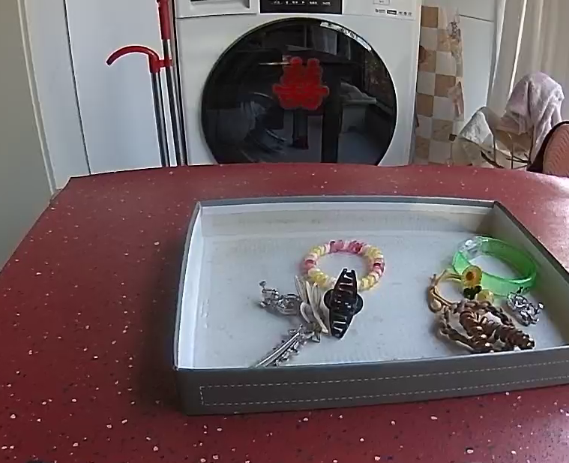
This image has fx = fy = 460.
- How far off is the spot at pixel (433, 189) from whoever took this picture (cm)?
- 53.4 cm
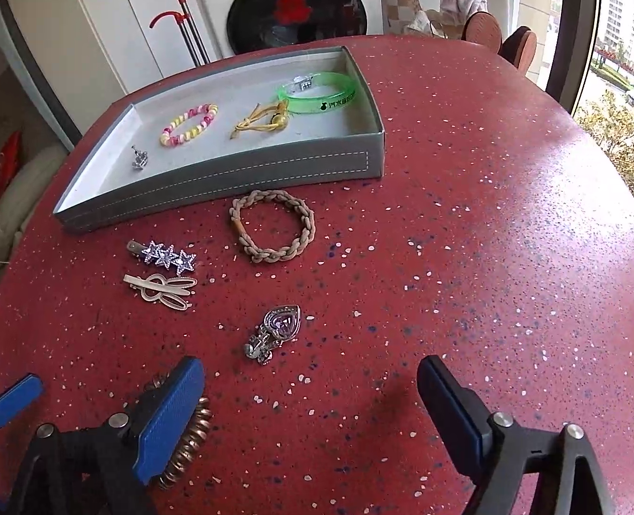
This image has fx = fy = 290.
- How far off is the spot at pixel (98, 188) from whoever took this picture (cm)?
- 24.9 cm
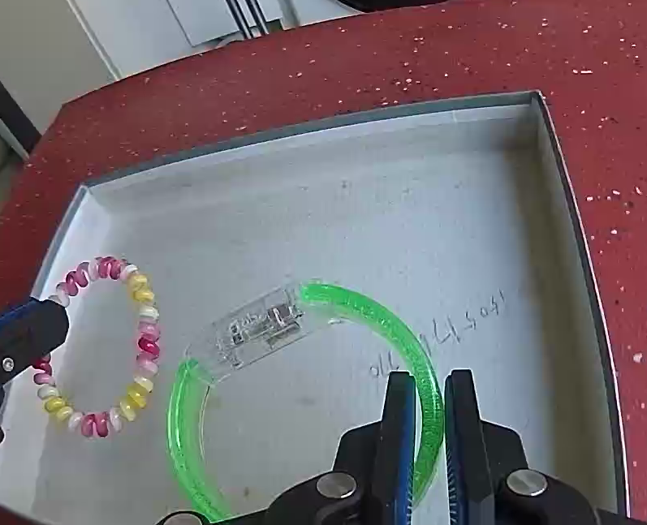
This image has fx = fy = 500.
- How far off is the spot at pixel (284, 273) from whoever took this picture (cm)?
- 24.5 cm
